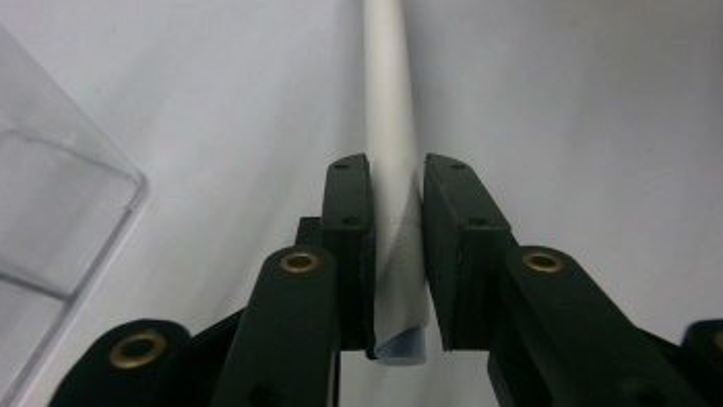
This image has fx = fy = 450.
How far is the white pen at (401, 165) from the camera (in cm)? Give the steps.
Real size ≈ 1.1 cm
Opposite edges: (371, 167), (418, 165)
Size in the image = √((418 - 371)² + (167 - 165)²) = 47 px
Depth = focal length · real size / size in the image = 450 · 1.1 / 47 = 10.5 cm
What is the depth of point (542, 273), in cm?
7.2
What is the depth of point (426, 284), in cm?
9.4
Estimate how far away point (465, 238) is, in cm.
7.7
